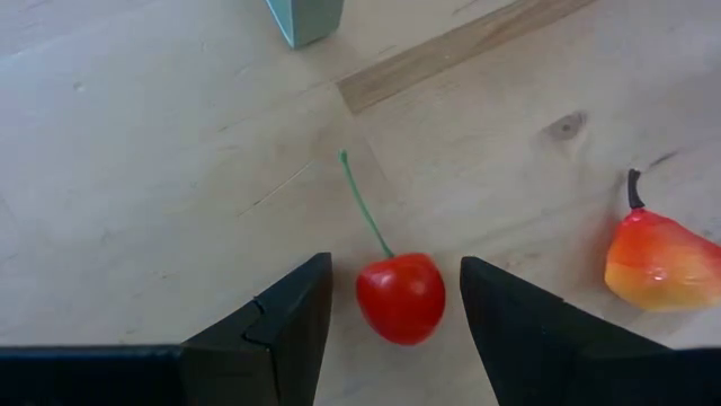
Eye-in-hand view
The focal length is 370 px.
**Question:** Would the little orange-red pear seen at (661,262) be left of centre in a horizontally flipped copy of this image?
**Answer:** yes

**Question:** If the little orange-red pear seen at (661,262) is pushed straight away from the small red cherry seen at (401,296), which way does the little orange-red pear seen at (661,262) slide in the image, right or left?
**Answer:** right

